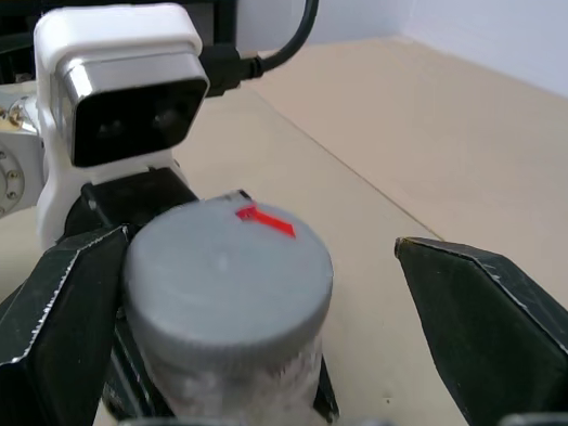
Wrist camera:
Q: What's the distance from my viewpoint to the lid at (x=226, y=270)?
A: Maybe 8.9 cm.
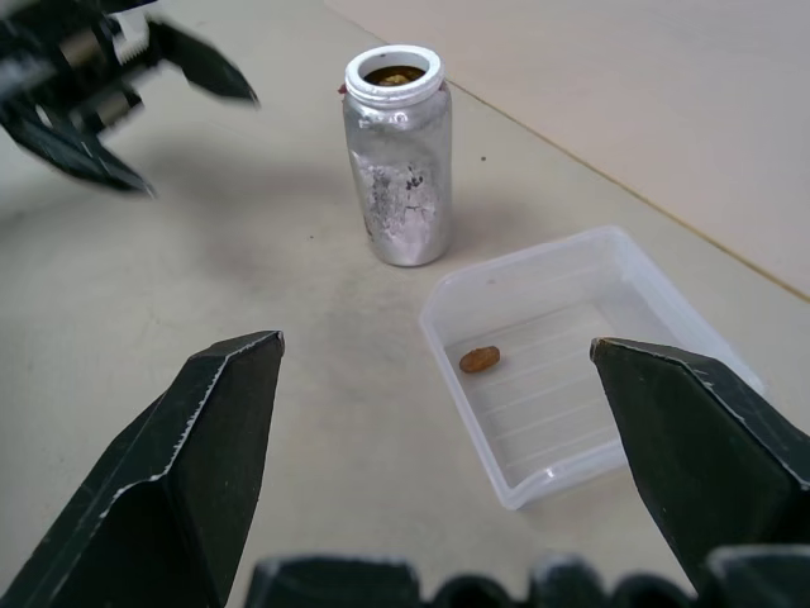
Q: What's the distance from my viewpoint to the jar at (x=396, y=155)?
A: Maybe 23.4 cm.
